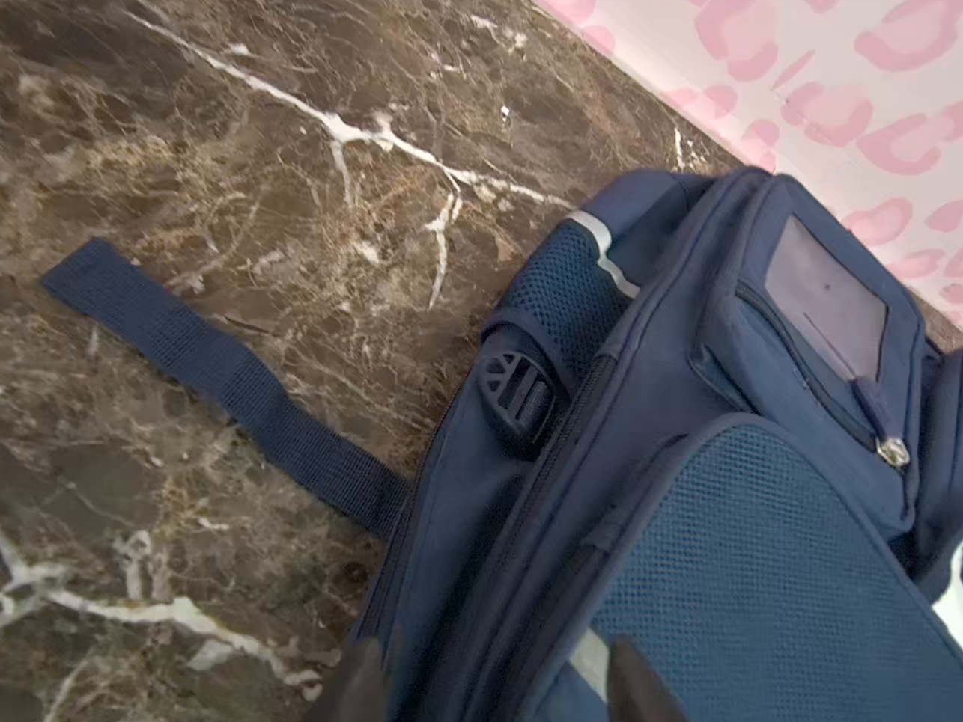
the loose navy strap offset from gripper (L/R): Left by 104 mm.
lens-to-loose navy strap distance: 203 mm.
